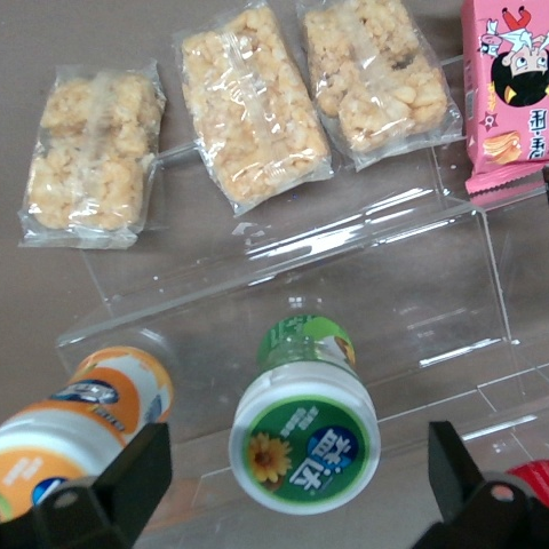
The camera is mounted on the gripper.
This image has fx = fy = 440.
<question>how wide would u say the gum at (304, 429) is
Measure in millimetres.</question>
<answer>I'd say 50 millimetres.</answer>
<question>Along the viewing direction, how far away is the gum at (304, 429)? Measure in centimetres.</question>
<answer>Looks like 15.4 centimetres.</answer>
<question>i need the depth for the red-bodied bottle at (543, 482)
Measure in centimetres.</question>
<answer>17.3 centimetres or so.</answer>
